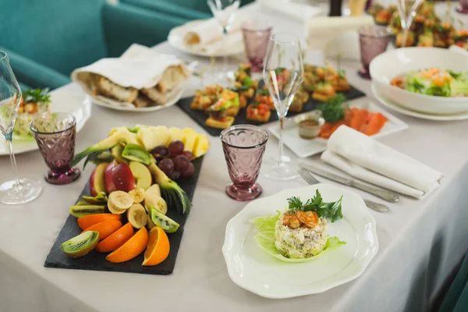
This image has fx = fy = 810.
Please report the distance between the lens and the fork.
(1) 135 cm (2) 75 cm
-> 1
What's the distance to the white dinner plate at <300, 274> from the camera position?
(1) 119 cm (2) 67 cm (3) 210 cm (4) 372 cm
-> 1
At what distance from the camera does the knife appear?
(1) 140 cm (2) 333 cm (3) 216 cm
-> 1
